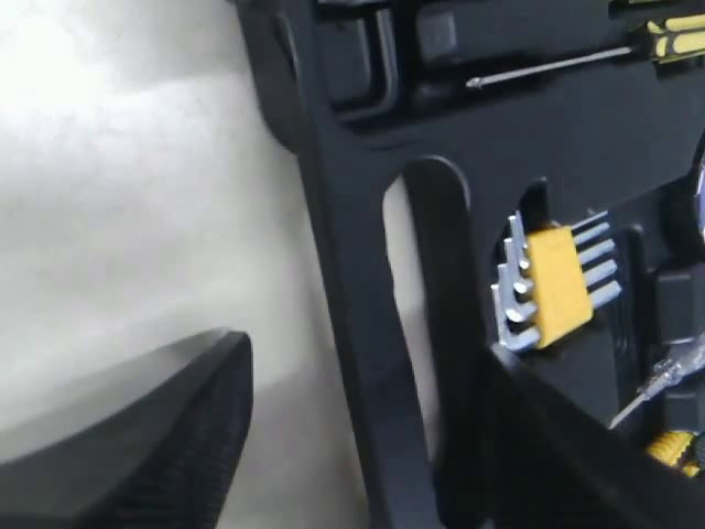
How far apart, point to point, are the spot at pixel x=213, y=85 and the spot at pixel x=171, y=492? Give it in cm.
Answer: 8.0
Which of the two, the spot at pixel x=171, y=492 or the spot at pixel x=630, y=38, is further from the camera?
Answer: spot at pixel x=630, y=38
the spot at pixel x=465, y=276 vs the spot at pixel x=213, y=85, which is further away
Answer: spot at pixel x=465, y=276
How far does the spot at pixel x=273, y=184 sit from the spot at pixel x=106, y=138? Give it in cm.
Answer: 3.6
Depth to the spot at pixel x=263, y=172, please. Give it in cm.
Answer: 12.5
Where along the depth axis is the spot at pixel x=106, y=138, counting from the camera? Give it in cm.
Answer: 10.7
Find the distance between the spot at pixel x=465, y=276 and the spot at pixel x=263, y=172. Give it in cm.
Answer: 5.7
